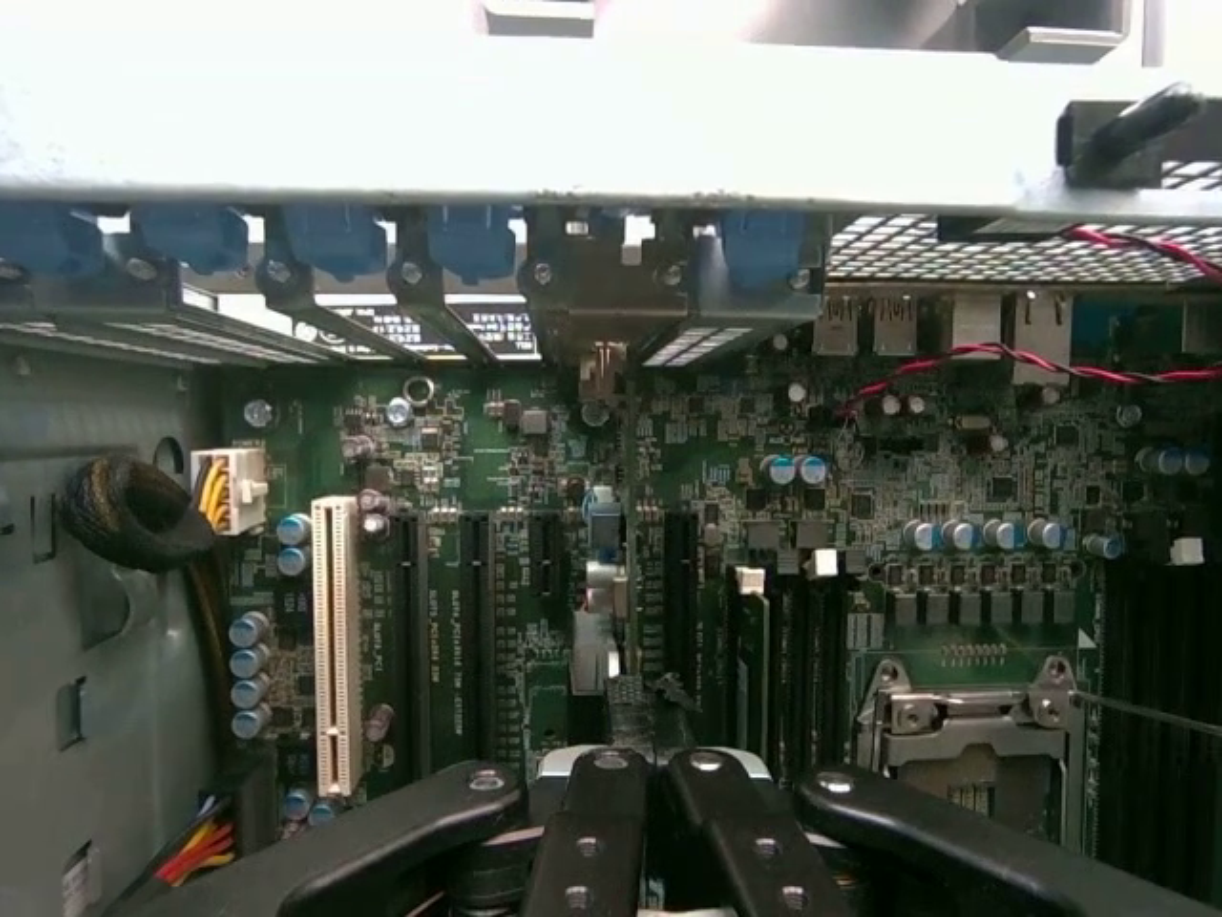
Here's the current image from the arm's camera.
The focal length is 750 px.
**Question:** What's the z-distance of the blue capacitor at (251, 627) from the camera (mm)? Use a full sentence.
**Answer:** Seen from the camera, the blue capacitor at (251, 627) lies at a depth of 219mm.

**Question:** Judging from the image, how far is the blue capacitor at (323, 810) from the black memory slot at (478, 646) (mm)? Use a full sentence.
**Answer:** Between the blue capacitor at (323, 810) and the black memory slot at (478, 646), the distance is 66mm.

